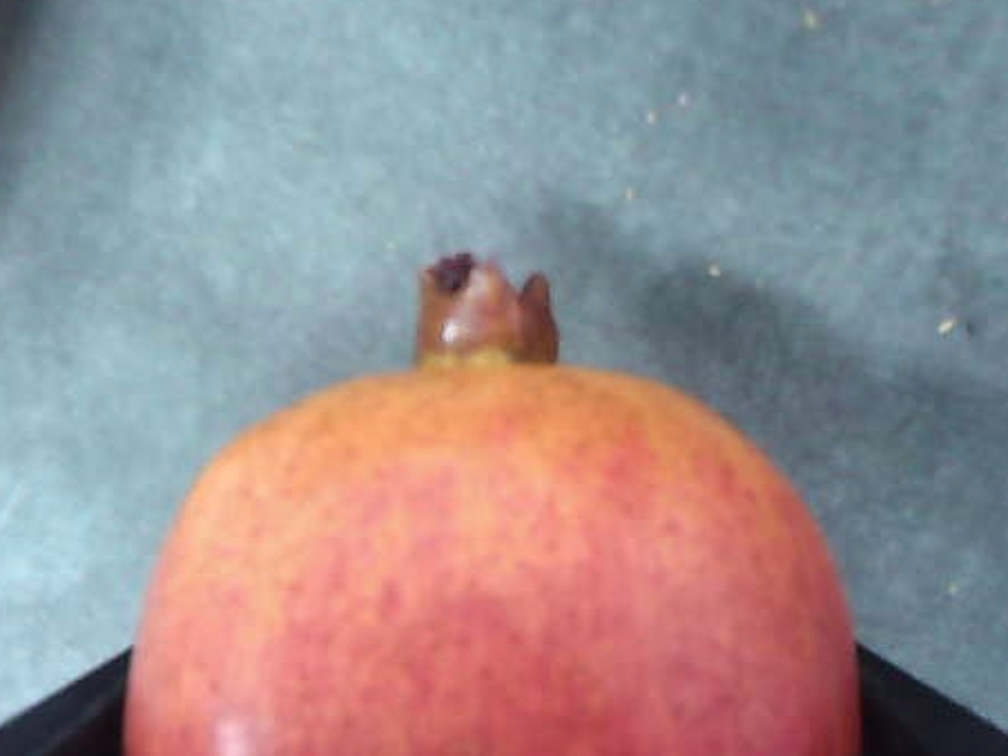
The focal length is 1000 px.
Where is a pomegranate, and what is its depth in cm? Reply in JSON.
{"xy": [493, 681], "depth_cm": 7.5}
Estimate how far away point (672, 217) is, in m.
0.142
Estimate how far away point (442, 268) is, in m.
0.108
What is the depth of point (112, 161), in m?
0.157
